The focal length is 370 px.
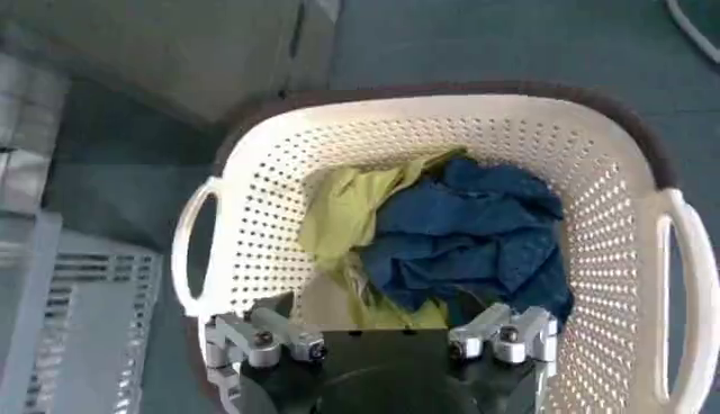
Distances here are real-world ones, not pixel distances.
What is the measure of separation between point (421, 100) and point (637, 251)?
19.8 centimetres

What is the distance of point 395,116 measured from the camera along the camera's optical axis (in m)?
0.326

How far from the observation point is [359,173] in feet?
1.312

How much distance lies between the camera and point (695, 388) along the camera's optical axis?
0.203 m

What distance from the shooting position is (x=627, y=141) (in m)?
0.255

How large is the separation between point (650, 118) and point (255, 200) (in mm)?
458

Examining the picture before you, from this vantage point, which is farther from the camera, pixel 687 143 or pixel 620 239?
pixel 687 143

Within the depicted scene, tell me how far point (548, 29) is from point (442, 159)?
273mm

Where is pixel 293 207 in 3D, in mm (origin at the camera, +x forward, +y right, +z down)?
(431, -79, -5)

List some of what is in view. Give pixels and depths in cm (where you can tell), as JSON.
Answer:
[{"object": "blue garment", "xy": [473, 243]}, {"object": "cream perforated laundry basket", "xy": [451, 108], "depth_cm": 30.8}, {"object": "yellow-green garment", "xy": [339, 213]}]

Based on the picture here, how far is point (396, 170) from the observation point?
1.261ft

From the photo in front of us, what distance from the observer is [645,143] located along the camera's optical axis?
0.247 m

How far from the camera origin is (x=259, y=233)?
40.0 cm

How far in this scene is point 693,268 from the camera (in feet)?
0.684

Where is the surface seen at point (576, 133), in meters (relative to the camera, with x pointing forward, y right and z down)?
(0.290, 0.169, -0.062)

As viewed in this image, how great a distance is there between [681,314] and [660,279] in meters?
0.177
